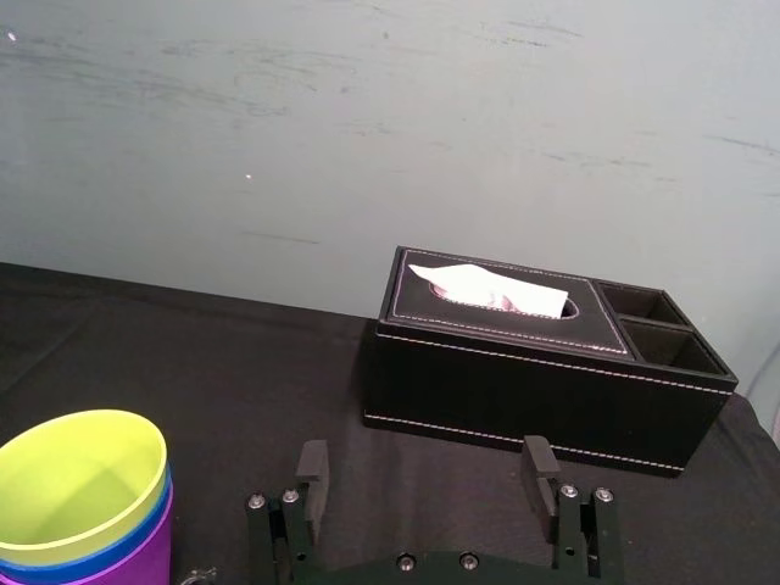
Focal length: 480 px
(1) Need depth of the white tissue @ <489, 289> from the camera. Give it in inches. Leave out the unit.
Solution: 14
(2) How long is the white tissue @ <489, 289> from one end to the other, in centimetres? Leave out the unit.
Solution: 11
